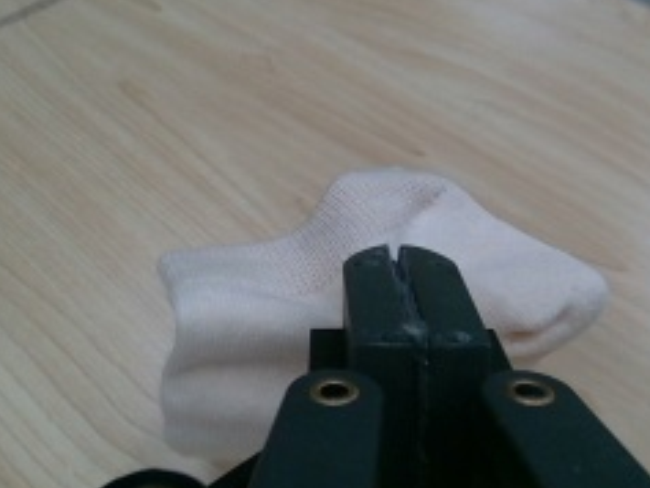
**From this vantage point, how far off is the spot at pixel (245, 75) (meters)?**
0.303 m

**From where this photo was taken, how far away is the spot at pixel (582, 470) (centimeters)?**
5.8 cm

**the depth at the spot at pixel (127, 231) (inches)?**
9.6 in

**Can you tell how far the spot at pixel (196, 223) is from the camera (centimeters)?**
24.7 cm

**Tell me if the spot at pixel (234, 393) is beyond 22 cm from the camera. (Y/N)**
N

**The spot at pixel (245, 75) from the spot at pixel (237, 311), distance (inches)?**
7.4 in

